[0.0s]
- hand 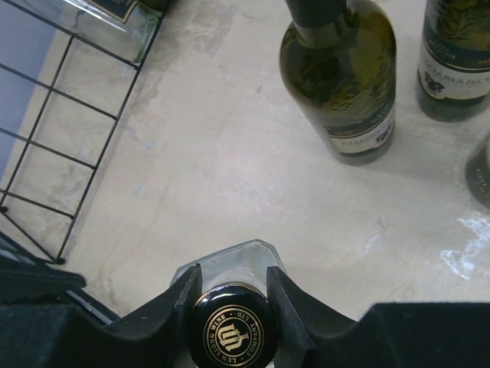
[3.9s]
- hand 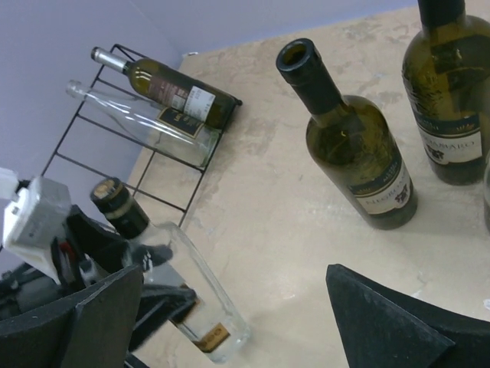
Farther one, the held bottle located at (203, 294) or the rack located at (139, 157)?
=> The rack is deeper.
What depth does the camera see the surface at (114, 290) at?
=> The camera is 109 millimeters from the surface at (114, 290).
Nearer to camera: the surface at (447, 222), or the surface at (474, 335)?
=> The surface at (474, 335).
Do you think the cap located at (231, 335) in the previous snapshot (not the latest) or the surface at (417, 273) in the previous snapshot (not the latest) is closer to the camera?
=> Looks like the cap located at (231, 335) in the previous snapshot (not the latest).
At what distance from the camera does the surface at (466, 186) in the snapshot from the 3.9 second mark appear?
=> It's about 405 millimeters away.
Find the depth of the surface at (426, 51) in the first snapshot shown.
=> Looks like 262 millimeters.
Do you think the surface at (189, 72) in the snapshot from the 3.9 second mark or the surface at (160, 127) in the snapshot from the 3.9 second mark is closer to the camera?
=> Should be the surface at (160, 127) in the snapshot from the 3.9 second mark.
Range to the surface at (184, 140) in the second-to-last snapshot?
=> I'd say 480 millimeters.
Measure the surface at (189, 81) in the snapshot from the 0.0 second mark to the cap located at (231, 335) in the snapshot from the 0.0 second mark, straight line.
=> approx 449 millimeters
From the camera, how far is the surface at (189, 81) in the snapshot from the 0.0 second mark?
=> It's 494 millimeters away.
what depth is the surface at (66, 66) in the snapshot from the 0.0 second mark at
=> Approximately 612 millimeters.
